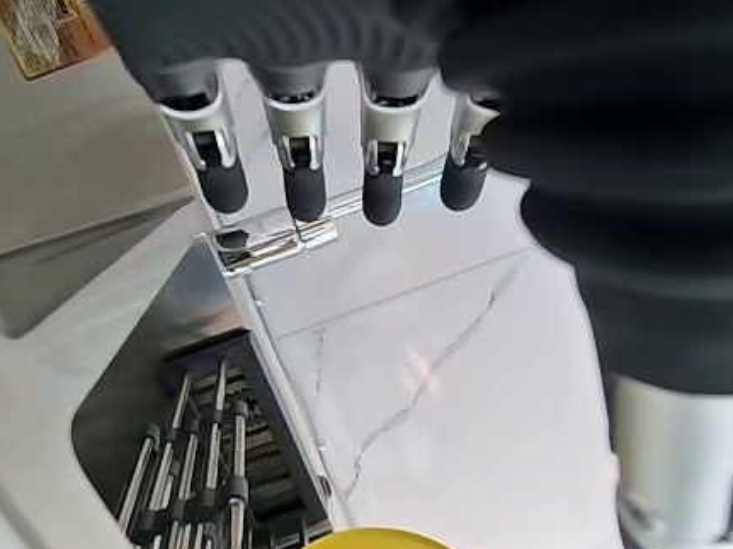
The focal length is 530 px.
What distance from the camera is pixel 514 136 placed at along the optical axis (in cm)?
6.3

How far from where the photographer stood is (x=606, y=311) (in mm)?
64

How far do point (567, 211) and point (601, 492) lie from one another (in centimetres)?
82.8

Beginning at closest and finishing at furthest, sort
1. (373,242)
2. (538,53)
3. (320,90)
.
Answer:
1. (538,53)
2. (320,90)
3. (373,242)

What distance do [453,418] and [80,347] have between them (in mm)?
602

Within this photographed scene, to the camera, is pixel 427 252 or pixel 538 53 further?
pixel 427 252

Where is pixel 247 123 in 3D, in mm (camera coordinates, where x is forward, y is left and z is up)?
(564, 119, 149)

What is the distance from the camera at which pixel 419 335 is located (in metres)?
0.644

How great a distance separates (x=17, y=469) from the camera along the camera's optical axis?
0.089 meters

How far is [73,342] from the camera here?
12.9 centimetres

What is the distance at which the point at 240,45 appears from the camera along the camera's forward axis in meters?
0.078

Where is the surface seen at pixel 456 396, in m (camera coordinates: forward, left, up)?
(0.672, -0.117, -0.160)

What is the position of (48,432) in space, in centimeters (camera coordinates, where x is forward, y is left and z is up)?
(10.1, 6.1, -3.1)

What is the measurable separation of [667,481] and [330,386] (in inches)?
23.13

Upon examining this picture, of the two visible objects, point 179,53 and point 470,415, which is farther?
point 470,415

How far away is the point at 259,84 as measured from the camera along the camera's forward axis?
0.135m

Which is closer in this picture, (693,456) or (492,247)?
(693,456)

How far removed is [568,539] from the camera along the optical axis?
75.7 cm

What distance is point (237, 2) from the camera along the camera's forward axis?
6.9cm

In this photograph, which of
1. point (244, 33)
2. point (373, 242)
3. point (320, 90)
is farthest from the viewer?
point (373, 242)

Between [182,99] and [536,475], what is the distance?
2.408 ft

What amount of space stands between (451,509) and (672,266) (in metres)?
0.741
